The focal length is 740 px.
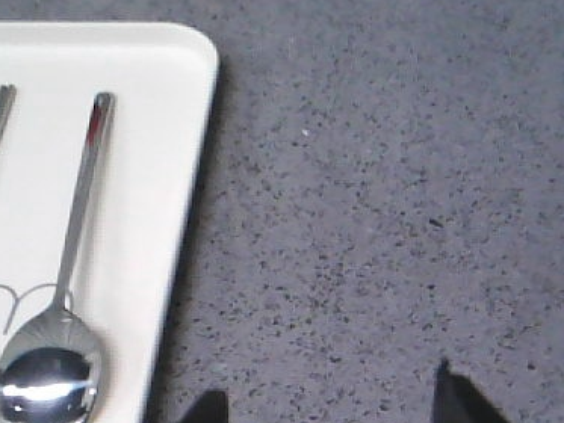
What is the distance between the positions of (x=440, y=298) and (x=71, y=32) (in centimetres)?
24.3

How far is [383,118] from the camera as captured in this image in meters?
0.357

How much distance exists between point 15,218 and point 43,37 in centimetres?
12.2

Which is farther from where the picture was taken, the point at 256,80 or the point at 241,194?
the point at 256,80

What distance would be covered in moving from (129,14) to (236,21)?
0.062m

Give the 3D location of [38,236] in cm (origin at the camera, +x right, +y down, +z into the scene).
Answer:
(-10.3, 1.1, 32.1)

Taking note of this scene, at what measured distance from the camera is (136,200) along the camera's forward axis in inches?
13.00

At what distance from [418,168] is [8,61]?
0.223 meters

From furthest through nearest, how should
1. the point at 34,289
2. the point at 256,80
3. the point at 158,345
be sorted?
the point at 256,80, the point at 34,289, the point at 158,345

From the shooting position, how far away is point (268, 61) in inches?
15.47

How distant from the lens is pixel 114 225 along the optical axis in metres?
0.321

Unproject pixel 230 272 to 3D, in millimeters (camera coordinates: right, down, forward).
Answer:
(-21, 25, 301)

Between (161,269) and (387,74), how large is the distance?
0.522 ft

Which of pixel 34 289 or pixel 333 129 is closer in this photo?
pixel 34 289

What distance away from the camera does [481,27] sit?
0.400 meters

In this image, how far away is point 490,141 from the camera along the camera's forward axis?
34.1 centimetres

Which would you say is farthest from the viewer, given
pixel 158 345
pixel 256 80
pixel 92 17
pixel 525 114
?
pixel 92 17

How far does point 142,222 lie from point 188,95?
0.271 ft

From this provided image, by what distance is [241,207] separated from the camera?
32.4 centimetres

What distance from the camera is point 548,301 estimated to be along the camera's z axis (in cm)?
27.9

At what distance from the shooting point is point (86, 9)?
43.4cm

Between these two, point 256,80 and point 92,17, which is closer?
point 256,80

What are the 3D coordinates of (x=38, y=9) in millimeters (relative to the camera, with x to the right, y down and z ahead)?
(-138, -114, 437)
